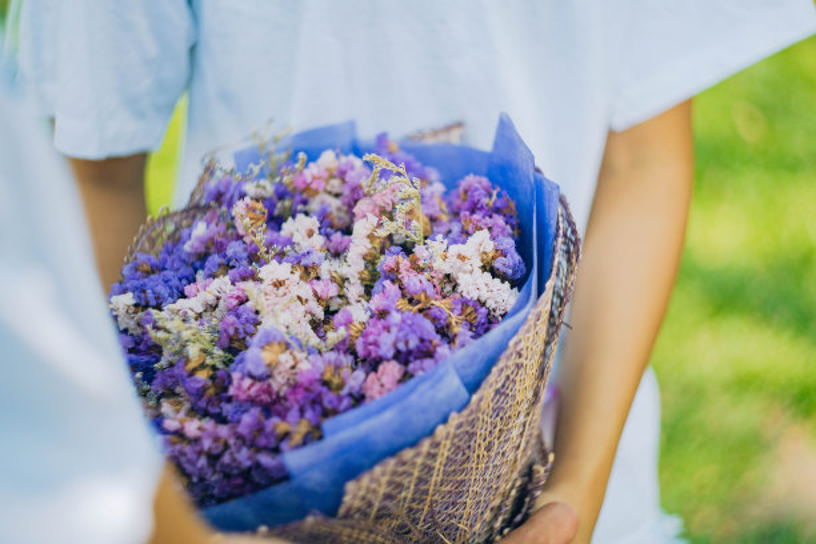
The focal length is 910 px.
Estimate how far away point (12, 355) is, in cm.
37.6
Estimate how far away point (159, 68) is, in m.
0.785
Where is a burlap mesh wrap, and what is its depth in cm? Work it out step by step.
Location: (460, 448)
Endpoints: (128, 256), (548, 472)
Apparent size = √((548 − 128)² + (472 − 256)²) = 472 px
True size ≈ 28.6 cm
Depth = focal length × true size ÷ apparent size = 910 × 28.6 ÷ 472 = 55.1 cm
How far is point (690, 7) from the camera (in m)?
0.740
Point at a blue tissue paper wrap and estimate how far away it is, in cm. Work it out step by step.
Location: (431, 387)
Endpoints: (283, 523), (515, 131)
Apparent size = √((515 − 283)² + (523 − 131)²) = 456 px
True size ≈ 25.5 cm
Depth = focal length × true size ÷ apparent size = 910 × 25.5 ÷ 456 = 50.9 cm
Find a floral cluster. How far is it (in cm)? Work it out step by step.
Location: (306, 304)
Endpoints: (142, 396), (502, 192)
Apparent size = √((502 − 142)² + (396 − 192)²) = 414 px
True size ≈ 25.9 cm
Depth = focal length × true size ÷ apparent size = 910 × 25.9 ÷ 414 = 56.9 cm
